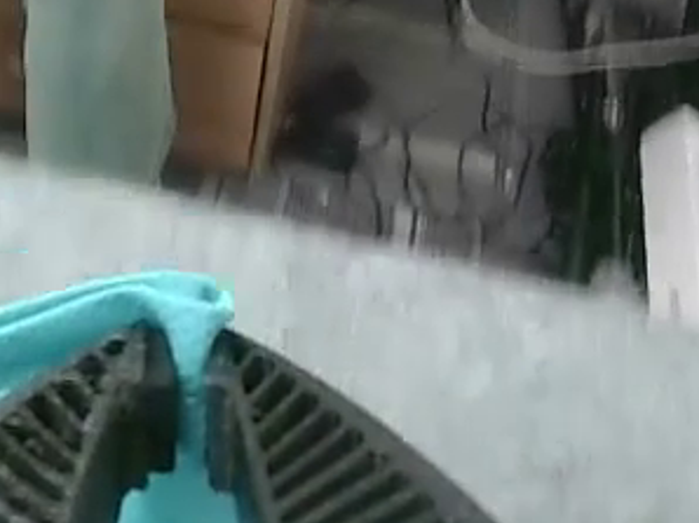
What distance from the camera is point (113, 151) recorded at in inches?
40.97

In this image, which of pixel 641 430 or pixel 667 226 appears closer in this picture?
pixel 641 430

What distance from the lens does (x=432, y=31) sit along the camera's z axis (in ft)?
4.951

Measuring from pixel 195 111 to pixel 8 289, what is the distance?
1084 mm

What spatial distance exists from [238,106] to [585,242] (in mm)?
458

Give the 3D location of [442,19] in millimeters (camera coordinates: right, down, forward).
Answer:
(133, -346, 1523)

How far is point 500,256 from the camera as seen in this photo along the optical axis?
51.52 inches

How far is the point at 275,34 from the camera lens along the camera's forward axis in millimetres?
1237

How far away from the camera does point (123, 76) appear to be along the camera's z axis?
3.224 ft

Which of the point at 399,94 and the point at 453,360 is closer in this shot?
the point at 453,360

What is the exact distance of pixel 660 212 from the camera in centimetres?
120.9

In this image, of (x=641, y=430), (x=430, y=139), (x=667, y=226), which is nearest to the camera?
(x=641, y=430)

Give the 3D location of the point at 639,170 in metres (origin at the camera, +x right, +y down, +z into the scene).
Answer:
(0.341, -0.110, 1.303)

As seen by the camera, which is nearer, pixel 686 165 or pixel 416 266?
pixel 416 266

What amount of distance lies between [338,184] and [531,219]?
24.1 cm

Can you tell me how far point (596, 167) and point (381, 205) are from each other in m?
0.262

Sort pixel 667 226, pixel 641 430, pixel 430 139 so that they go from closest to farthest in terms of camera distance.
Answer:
1. pixel 641 430
2. pixel 667 226
3. pixel 430 139

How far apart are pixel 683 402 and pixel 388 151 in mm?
1064

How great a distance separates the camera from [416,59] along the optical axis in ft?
4.836

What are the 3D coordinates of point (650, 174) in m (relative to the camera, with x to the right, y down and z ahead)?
(0.340, -0.100, 1.250)

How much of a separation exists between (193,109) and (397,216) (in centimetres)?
30.0

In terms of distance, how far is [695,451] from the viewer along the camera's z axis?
0.316 metres

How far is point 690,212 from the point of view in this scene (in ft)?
3.942
